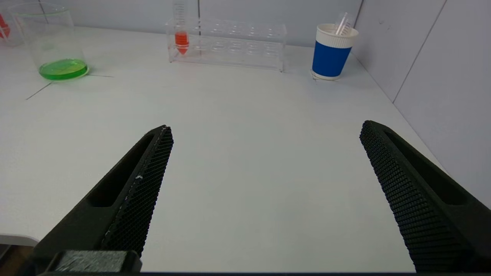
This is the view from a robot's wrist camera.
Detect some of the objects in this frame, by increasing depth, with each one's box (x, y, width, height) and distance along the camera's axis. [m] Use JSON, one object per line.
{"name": "clear beaker", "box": [9, 2, 80, 78], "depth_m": 0.374}
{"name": "blue paper cup", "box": [312, 24, 46, 56], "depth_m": 0.459}
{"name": "clear plastic tube", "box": [334, 12, 20, 24], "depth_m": 0.479}
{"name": "clear plastic tube rack", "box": [166, 19, 120, 52], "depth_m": 0.616}

